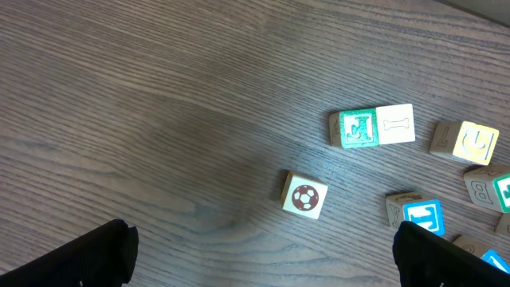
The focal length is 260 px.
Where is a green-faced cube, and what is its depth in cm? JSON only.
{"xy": [353, 123], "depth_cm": 20.9}
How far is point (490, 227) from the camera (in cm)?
24.0
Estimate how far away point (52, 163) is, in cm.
24.4
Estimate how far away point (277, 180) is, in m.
0.241
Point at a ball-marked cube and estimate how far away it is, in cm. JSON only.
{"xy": [304, 194], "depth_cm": 21.1}
